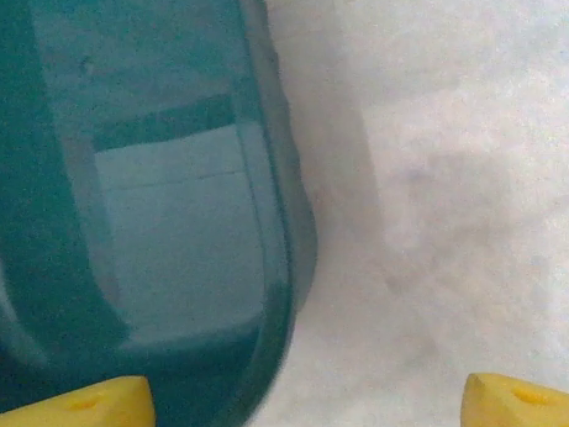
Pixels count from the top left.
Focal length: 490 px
* **sensor-to-point at [333, 283] distance:** 0.156m.
* **sensor-to-point at [443, 20] distance:** 0.141m.
* **sensor-to-point at [475, 357] distance:** 0.143m.
* **sensor-to-point at [462, 207] distance:** 0.142m.
* **sensor-to-point at [89, 172] distance:** 0.180m.
* **sensor-to-point at [423, 96] distance:** 0.144m.
